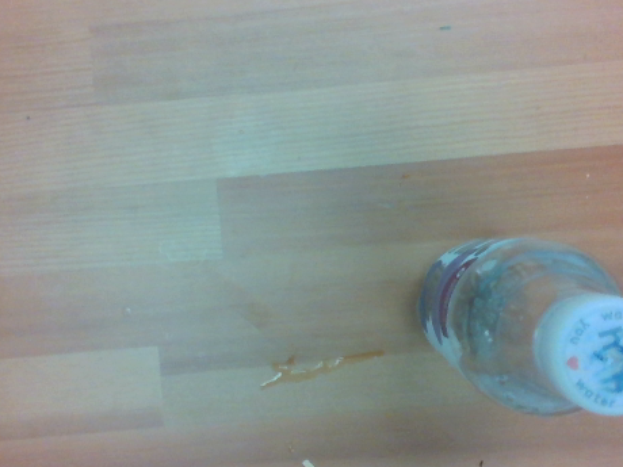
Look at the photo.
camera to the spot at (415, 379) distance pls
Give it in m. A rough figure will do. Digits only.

0.43

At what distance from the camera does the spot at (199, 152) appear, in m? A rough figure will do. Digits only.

0.43

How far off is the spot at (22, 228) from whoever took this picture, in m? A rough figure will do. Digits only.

0.43

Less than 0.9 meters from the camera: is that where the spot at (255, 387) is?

yes

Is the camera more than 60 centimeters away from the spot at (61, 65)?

no

